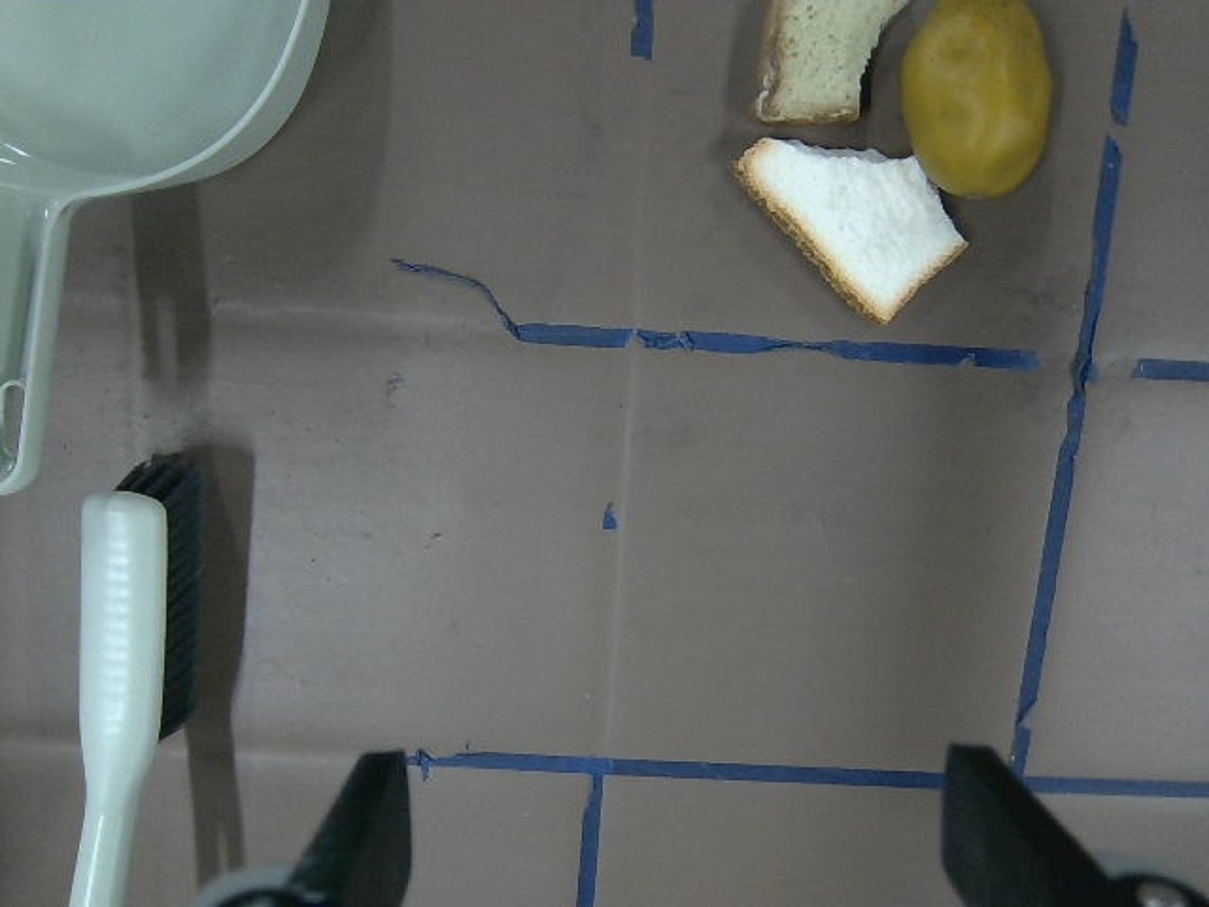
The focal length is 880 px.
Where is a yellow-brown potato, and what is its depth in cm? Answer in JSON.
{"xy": [973, 91], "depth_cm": 38.7}
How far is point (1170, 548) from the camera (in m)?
0.475
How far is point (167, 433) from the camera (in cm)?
45.9
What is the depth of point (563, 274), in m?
0.445
